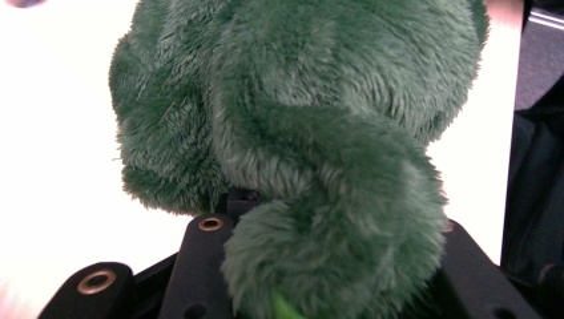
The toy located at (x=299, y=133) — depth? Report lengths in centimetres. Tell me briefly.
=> Close to 7.5 cm.
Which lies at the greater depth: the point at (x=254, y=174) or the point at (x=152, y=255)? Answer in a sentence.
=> The point at (x=152, y=255) is the more distant one.
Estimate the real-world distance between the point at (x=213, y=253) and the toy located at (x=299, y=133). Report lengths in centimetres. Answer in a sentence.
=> My estimate is 3.6 cm.
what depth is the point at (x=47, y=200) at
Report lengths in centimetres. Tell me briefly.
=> 24.3 cm.
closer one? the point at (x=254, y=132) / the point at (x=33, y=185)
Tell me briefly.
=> The point at (x=254, y=132), it seems.
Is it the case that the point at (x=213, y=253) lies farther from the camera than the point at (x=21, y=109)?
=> No.
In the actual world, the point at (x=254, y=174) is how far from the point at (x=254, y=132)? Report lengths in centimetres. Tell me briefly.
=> Looks like 1.2 cm.
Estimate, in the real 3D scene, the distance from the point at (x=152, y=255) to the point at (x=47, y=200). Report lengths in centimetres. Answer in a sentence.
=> I'd say 10.5 cm.
